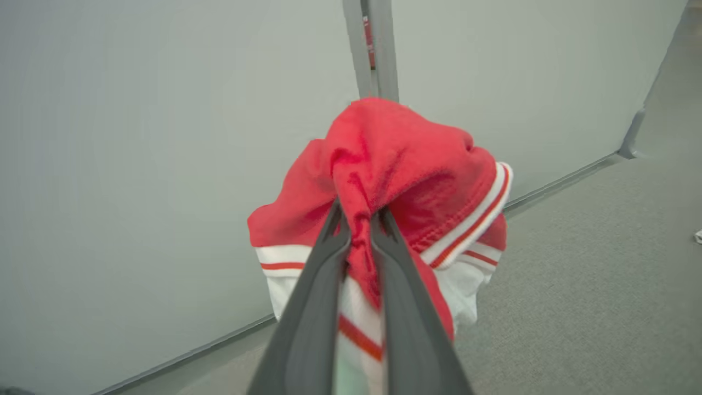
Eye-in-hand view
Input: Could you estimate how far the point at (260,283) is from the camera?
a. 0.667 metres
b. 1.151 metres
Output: a
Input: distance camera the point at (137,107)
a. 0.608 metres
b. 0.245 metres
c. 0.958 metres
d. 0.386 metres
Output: d
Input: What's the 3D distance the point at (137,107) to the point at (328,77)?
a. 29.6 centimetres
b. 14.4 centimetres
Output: a
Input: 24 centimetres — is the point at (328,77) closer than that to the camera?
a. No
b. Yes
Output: a
